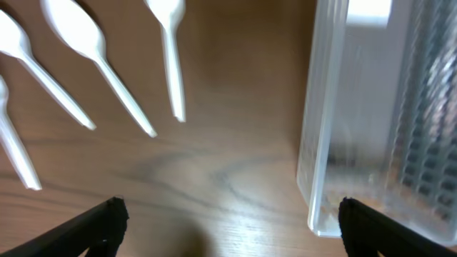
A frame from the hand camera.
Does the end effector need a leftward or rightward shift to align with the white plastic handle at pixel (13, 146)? Left
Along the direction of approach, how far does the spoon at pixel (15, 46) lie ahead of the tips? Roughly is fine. 8 inches
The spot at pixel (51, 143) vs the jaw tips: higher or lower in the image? Higher
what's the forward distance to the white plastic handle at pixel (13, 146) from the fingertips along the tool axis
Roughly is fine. 6 inches
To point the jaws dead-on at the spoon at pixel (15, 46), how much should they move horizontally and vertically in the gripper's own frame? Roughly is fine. Left by 9 inches, then up by 2 inches
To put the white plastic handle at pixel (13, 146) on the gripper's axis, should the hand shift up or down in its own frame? Down
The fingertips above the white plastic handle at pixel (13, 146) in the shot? No
